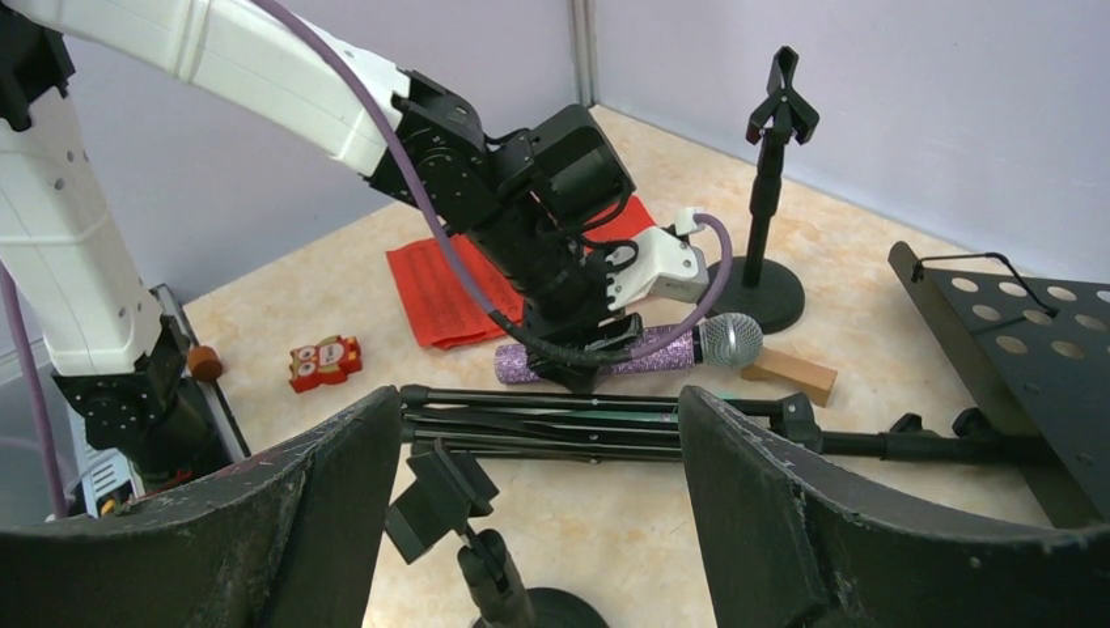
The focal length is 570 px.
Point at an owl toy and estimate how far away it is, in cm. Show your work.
Location: (329, 360)
Opposite edges: (291, 371), (360, 353)
Apparent size = √((360 − 291)² + (371 − 353)²) = 71 px
Physical size ≈ 7.1 cm
Distance from the camera = focal length × physical size ÷ apparent size = 570 × 7.1 ÷ 71 = 57.0 cm
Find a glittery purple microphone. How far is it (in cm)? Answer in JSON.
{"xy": [723, 343], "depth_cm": 49.6}
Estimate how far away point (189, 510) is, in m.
0.069
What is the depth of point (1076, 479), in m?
0.333
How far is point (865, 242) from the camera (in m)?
0.641
